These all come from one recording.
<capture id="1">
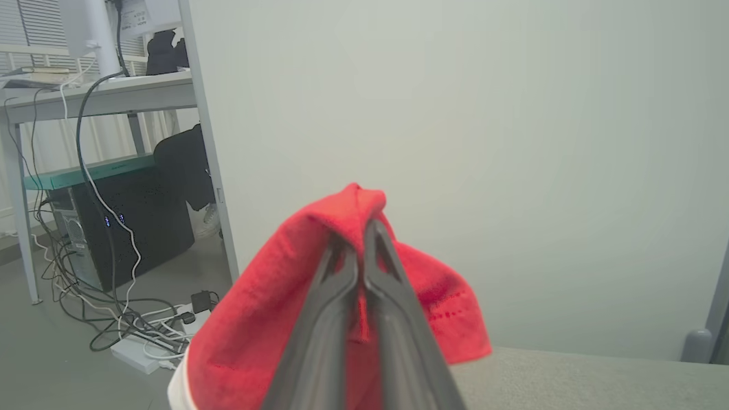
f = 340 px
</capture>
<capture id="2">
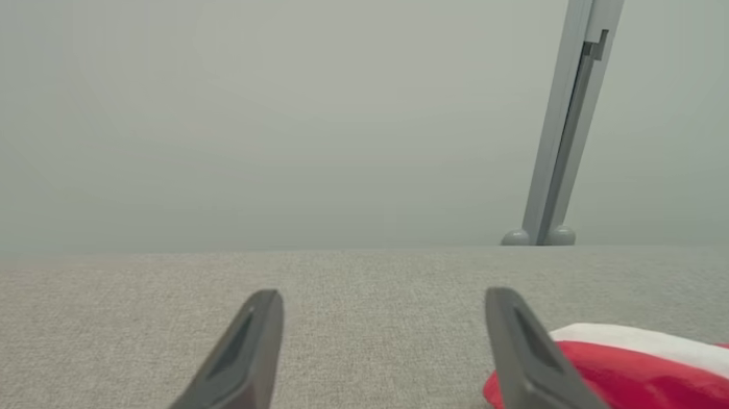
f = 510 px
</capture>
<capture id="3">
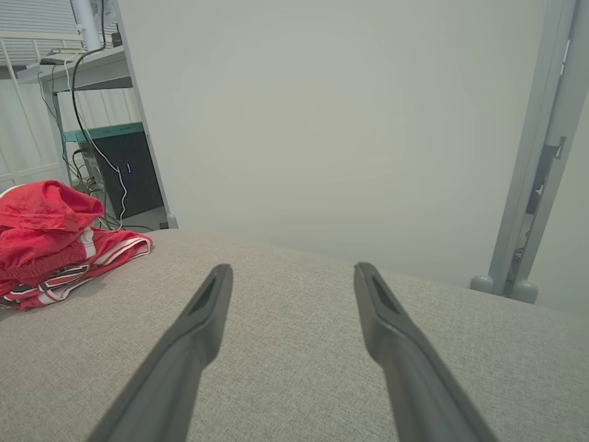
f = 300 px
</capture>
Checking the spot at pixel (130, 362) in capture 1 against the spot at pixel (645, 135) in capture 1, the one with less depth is the spot at pixel (645, 135) in capture 1.
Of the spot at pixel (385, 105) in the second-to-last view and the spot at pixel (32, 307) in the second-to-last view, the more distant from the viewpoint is the spot at pixel (385, 105) in the second-to-last view.
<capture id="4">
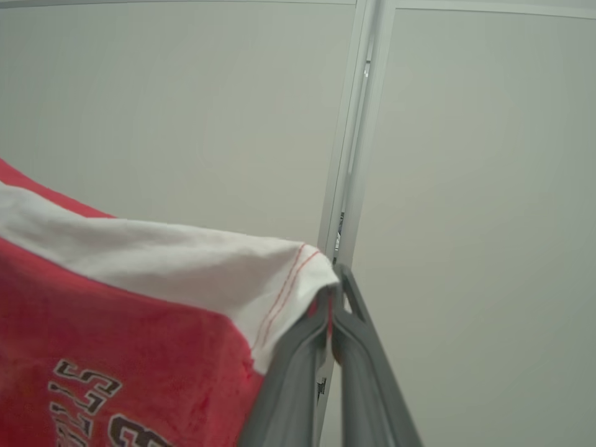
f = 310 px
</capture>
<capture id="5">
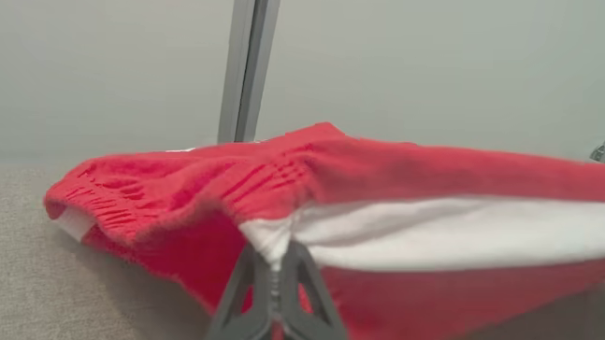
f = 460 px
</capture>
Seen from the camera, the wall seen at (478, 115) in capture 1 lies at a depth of 0.59 metres.
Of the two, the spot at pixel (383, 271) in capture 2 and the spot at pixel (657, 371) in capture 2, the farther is the spot at pixel (383, 271) in capture 2.
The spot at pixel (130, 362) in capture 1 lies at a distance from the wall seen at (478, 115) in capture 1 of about 1.17 metres.
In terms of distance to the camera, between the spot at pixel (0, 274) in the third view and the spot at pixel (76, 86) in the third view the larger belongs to the spot at pixel (76, 86) in the third view.
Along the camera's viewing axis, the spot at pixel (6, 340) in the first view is 1.11 metres out.
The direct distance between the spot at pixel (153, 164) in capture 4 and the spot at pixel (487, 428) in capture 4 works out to 0.87 metres.
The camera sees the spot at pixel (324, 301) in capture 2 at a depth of 0.32 metres.
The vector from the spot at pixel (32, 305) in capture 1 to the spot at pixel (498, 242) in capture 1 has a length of 1.77 metres.
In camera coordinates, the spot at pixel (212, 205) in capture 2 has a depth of 0.66 metres.
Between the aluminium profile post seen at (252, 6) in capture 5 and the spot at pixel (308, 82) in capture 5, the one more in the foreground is the aluminium profile post seen at (252, 6) in capture 5.
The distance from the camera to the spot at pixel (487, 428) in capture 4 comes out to 0.49 metres.
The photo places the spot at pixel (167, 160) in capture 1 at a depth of 1.35 metres.
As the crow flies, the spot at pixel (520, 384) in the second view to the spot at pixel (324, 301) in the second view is 0.25 metres.
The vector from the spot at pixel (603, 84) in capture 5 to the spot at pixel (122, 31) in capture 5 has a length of 1.04 metres.
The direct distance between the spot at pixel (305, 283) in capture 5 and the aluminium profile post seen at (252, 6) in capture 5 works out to 0.61 metres.
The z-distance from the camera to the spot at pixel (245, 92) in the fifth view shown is 0.70 metres.
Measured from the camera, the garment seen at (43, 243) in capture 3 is 0.34 metres away.
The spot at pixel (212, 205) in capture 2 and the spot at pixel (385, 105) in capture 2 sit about 0.25 metres from each other.
